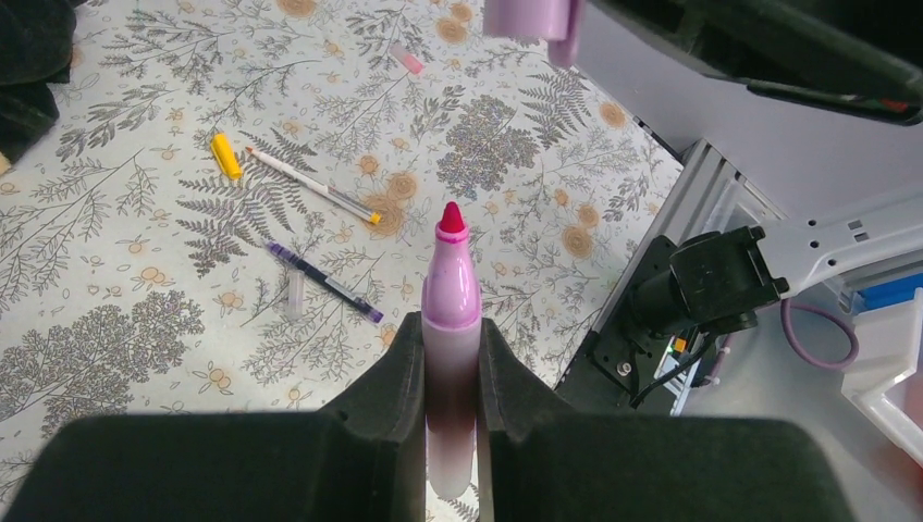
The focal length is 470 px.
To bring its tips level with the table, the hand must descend 10.3 in.
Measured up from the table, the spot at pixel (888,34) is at 14.5 in.
